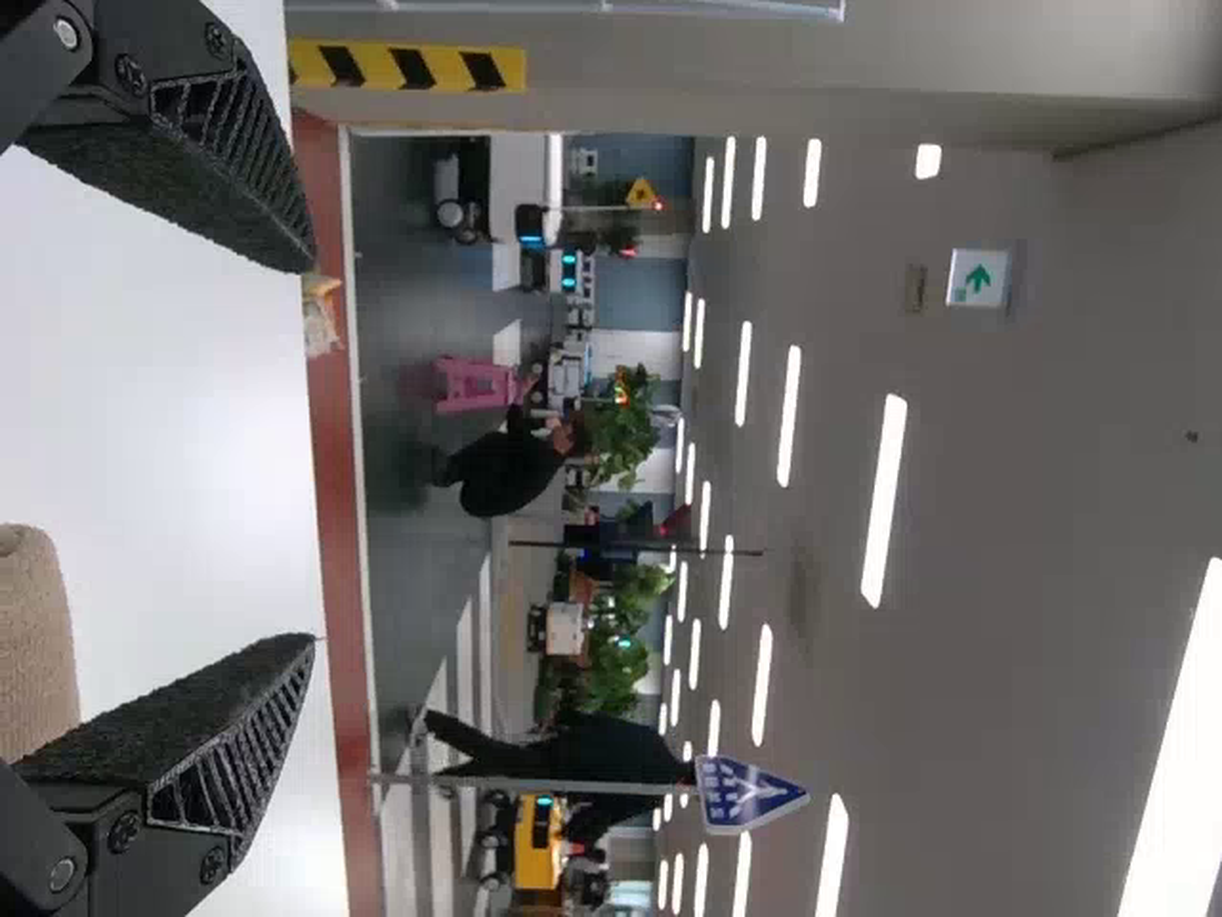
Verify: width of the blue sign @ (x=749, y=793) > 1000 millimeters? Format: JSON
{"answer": false}
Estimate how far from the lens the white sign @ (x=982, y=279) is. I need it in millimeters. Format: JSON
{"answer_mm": 3021}
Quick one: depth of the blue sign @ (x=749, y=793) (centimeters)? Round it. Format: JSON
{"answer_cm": 341}
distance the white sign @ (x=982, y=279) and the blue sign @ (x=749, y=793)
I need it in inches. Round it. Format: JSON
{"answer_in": 97}
